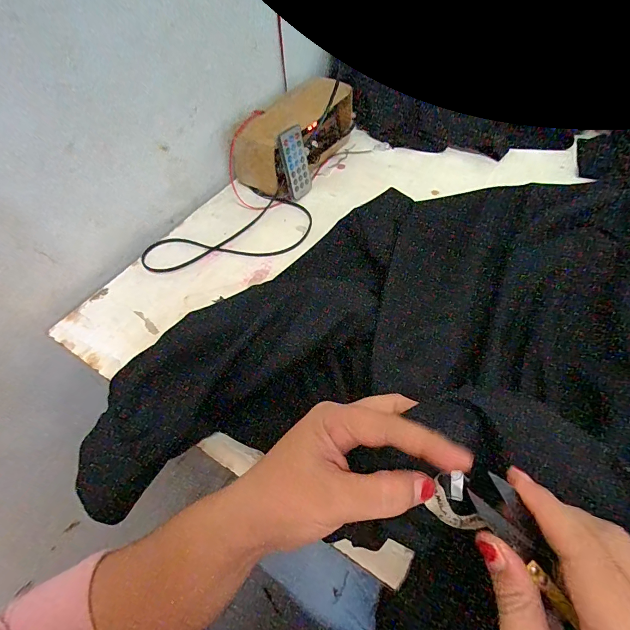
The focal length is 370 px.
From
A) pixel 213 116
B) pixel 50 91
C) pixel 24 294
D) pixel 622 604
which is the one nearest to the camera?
pixel 622 604

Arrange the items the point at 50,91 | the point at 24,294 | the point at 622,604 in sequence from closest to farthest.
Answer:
the point at 622,604 → the point at 50,91 → the point at 24,294

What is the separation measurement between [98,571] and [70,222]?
323mm

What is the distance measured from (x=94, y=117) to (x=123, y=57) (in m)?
0.067

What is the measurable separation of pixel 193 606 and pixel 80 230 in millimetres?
367

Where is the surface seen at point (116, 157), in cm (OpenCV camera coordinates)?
(-21.0, -16.7, 39.7)

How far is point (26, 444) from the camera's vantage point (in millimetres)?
441

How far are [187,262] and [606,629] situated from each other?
0.431 m

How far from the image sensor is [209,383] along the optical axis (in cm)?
34.8

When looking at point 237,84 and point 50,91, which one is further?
point 237,84

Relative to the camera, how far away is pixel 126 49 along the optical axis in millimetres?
366

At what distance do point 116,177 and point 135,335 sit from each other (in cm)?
17.3

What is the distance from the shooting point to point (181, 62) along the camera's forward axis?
407 mm

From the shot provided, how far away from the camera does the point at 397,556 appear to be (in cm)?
27.4

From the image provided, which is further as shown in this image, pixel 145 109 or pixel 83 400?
pixel 83 400

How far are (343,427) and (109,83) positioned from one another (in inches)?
15.49

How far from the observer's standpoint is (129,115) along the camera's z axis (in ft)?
1.282

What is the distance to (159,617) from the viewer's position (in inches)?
8.32

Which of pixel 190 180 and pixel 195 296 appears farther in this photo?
pixel 190 180

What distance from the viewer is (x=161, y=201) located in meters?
0.459

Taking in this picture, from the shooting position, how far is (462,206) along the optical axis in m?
0.468

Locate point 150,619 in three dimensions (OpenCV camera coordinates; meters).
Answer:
(-0.093, 0.172, 0.212)

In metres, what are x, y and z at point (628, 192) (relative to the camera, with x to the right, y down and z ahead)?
(0.373, -0.146, 0.445)
